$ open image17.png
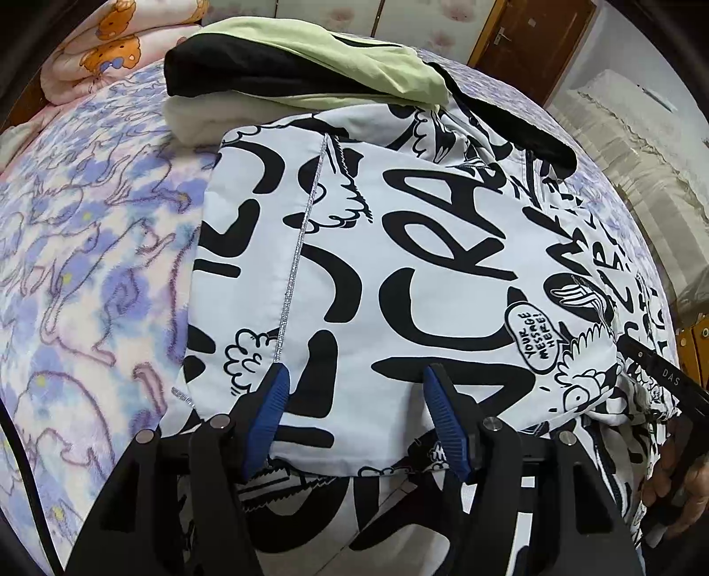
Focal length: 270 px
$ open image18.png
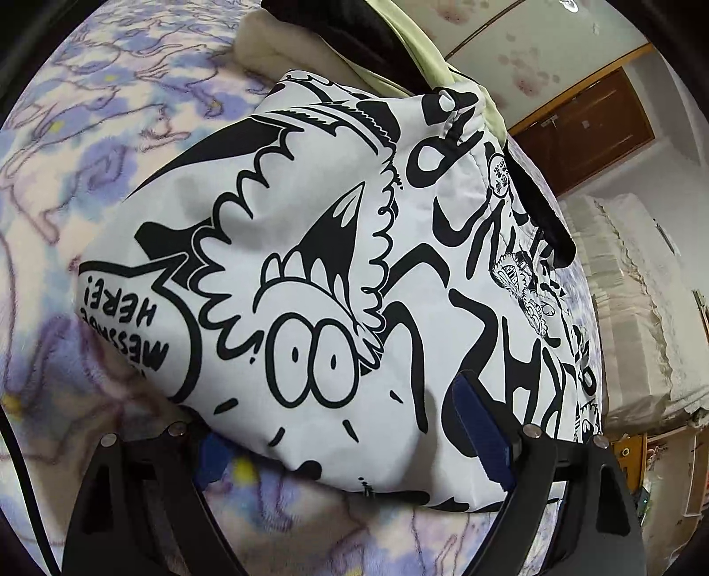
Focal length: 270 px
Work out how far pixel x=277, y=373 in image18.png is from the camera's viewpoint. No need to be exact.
80mm.

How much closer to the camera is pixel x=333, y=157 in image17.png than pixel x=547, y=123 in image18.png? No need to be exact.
1470mm.

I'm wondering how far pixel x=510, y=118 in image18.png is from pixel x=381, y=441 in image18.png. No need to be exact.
2250mm.

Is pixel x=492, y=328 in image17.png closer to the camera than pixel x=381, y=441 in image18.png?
Nope.

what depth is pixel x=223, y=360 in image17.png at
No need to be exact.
114mm.

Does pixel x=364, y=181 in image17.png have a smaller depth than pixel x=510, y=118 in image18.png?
Yep.

